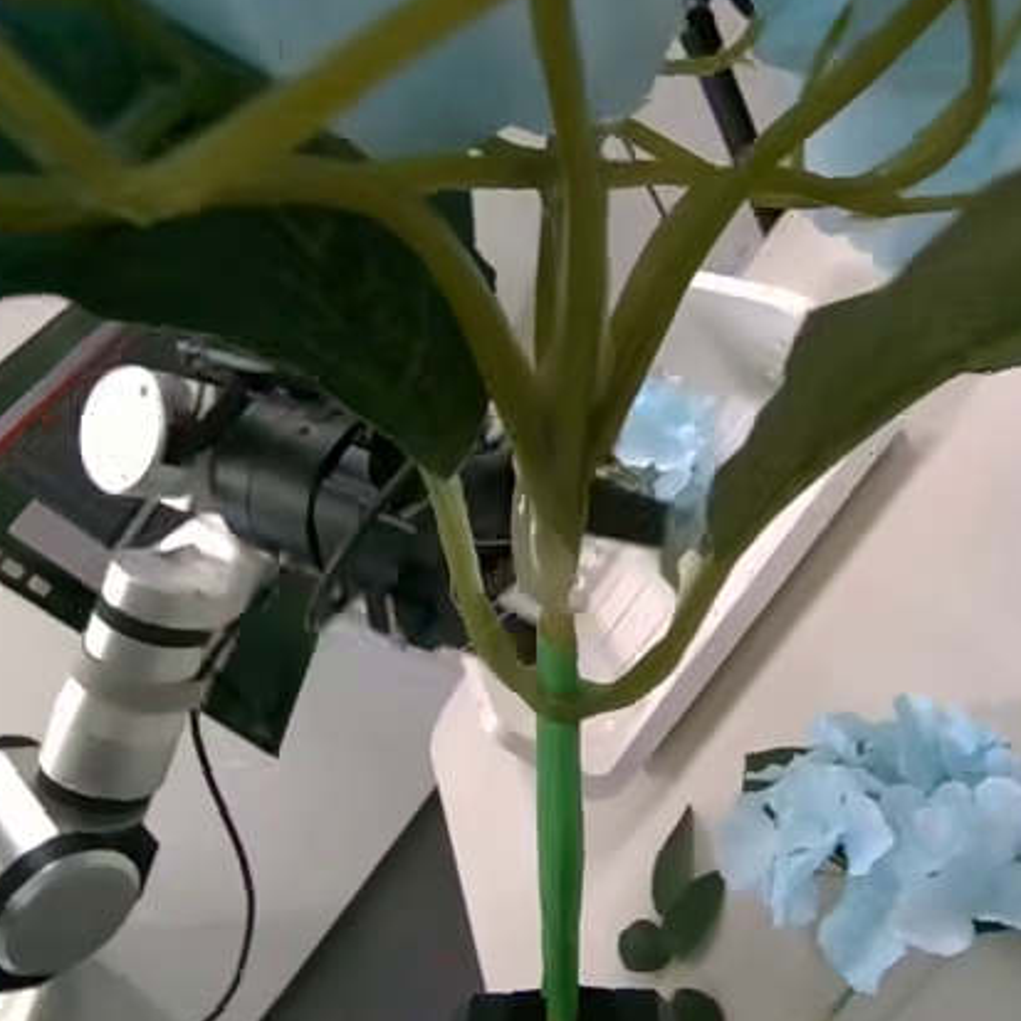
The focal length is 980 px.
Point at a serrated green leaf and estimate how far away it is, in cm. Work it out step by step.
Location: (678, 861)
Edges: (668, 909), (680, 816)
Span in pixels = sqrt((680 - 668)^2 + (909 - 816)^2) = 94 px
True span: about 6.1 cm
Depth = focal length * true span / span in pixels = 980 * 6.1 / 94 = 63.6 cm
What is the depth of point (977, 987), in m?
0.42
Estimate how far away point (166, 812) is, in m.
2.55
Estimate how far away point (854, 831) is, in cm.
39.5
